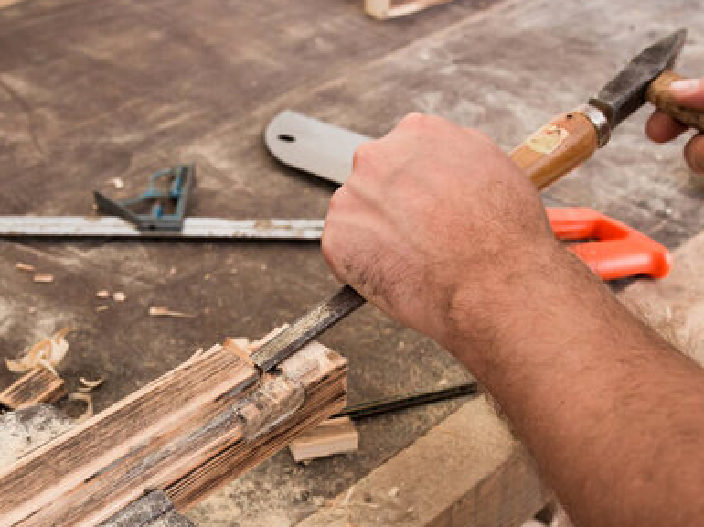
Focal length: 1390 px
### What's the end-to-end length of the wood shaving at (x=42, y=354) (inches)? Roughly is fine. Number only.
2

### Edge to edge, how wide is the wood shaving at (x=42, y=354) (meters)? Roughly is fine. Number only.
0.02

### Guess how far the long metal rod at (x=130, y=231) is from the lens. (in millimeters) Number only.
967

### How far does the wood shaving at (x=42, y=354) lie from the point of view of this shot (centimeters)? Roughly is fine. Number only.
88

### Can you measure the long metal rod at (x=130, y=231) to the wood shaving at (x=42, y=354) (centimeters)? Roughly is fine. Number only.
13

